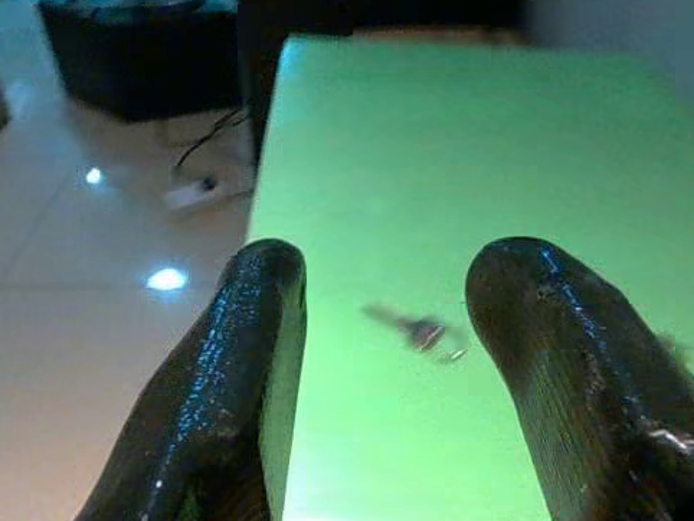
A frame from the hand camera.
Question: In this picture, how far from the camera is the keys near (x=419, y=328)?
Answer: about 37.1 cm

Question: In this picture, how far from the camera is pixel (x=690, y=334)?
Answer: about 37.3 cm

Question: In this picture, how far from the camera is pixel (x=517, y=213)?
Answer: about 46.2 cm

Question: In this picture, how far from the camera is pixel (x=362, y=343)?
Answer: about 36.2 cm

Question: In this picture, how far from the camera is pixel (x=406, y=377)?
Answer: about 34.4 cm

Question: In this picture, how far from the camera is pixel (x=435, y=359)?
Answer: about 35.4 cm

